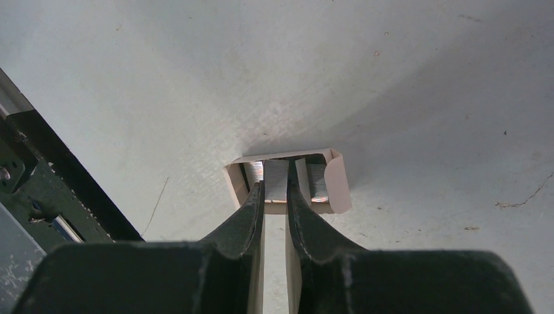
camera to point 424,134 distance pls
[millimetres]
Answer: 125
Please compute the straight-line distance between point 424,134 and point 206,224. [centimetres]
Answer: 15.0
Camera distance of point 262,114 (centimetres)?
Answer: 15.0
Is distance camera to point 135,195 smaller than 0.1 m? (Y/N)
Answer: N
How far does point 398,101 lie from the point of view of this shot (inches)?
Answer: 4.9
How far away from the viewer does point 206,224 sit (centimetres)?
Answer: 20.0
